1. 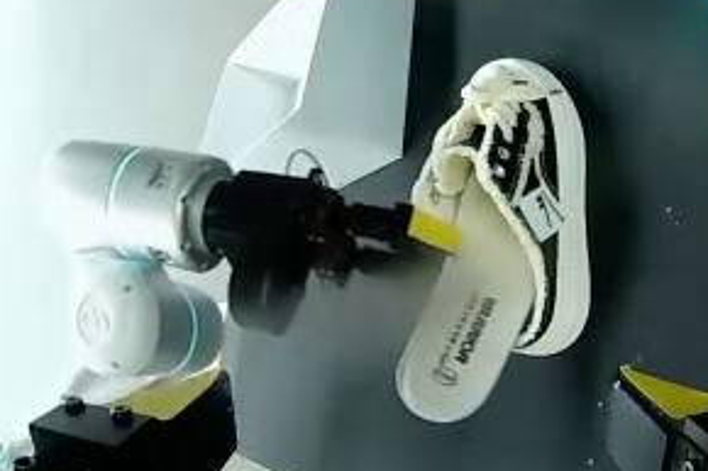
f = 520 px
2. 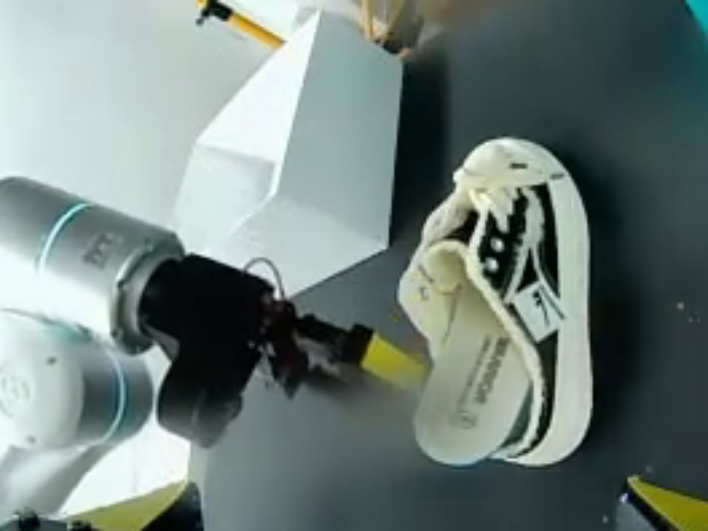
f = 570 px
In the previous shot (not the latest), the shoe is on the right.
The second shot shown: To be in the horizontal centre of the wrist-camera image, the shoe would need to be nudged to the left.
